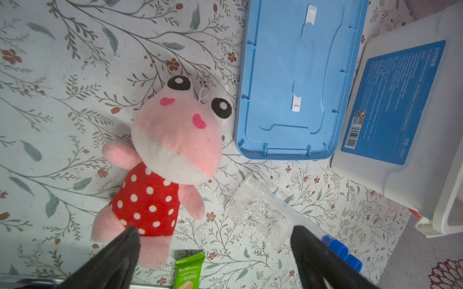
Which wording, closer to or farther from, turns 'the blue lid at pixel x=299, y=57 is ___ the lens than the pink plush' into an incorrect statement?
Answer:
Closer to
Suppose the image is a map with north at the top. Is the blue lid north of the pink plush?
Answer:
Yes
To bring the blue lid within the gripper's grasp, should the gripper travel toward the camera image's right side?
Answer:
Yes
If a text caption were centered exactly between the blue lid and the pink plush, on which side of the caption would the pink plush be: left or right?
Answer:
Left
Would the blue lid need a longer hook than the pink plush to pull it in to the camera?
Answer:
Yes
